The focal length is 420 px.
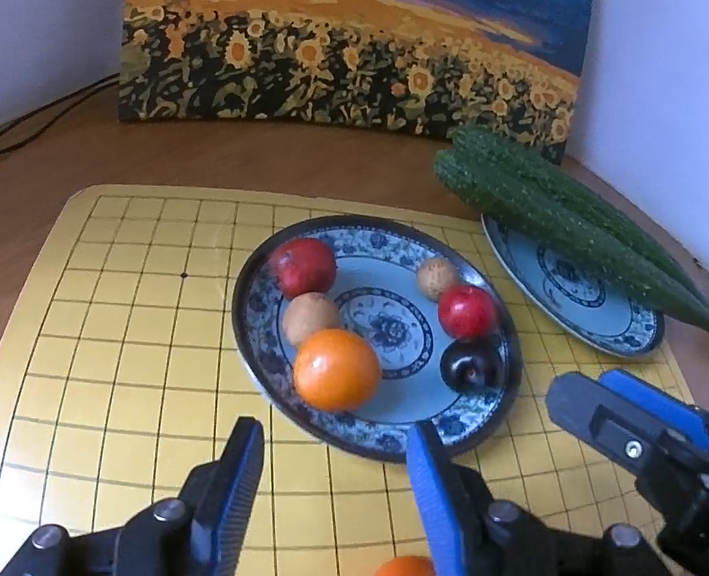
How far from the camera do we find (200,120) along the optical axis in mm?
335

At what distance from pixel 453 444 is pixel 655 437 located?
0.298 ft

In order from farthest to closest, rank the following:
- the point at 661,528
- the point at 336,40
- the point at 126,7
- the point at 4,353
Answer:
the point at 336,40 → the point at 126,7 → the point at 661,528 → the point at 4,353

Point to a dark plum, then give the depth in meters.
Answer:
(469, 367), 0.183 meters

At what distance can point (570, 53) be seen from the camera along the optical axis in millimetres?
397

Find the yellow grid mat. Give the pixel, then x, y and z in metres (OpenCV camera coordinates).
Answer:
[129,348], at (-0.103, 0.027, 0.172)

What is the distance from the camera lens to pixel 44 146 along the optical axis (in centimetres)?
27.0

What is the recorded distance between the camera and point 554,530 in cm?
7.0

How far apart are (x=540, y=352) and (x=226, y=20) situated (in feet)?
1.152

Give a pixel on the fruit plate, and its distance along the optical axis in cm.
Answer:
(390, 436), 16.9 cm

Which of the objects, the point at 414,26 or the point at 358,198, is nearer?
the point at 358,198

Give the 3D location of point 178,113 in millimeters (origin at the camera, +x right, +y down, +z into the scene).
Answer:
(-150, -156, 322)

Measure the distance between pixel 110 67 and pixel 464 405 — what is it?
1.417ft

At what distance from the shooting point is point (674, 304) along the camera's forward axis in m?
0.257

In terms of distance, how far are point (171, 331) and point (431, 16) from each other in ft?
1.193

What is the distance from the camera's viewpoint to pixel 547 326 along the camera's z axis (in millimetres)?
255

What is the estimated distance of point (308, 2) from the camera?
0.307 m

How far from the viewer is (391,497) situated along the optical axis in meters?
0.158

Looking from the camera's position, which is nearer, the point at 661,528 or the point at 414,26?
the point at 661,528

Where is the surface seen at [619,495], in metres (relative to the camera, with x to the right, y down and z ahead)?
(0.152, 0.112, 0.181)
